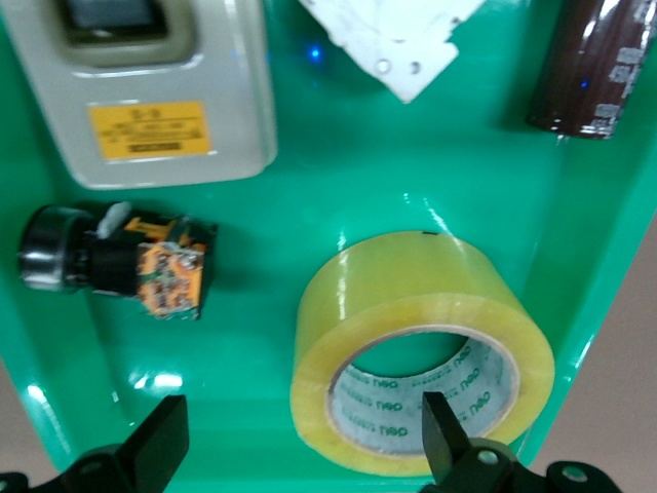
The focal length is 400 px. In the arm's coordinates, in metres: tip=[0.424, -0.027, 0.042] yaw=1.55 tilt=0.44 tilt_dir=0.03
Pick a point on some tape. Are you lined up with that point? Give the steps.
Tape: pixel (421, 354)
Going straight down, the gripper lands at: (306, 398)
Gap right in the picture: about 0.062 m
Gap up in the picture: about -0.026 m (measured in the arm's xy plane; from this camera angle, the point appears above the landing spot)
Picture right, in the arm's axes = (cos(yaw), sin(yaw)) = (cos(1.55), sin(1.55)) = (0.021, 1.000)
Picture up, in the arm's axes = (-sin(yaw), cos(yaw)) = (-1.000, 0.021)
Move = gap right * picture right + gap up * picture up = 0.062 * (0.021, 1.000) + (-0.026) * (-1.000, 0.021) = (0.027, 0.061) m
Goal = tip + move = (0.424, -0.027) + (0.027, 0.061) = (0.451, 0.034) m
Distance to move = sqrt(0.027^2 + 0.061^2) = 0.067 m
Lined up (within 0.02 m)? 0.067 >= 0.02, so no
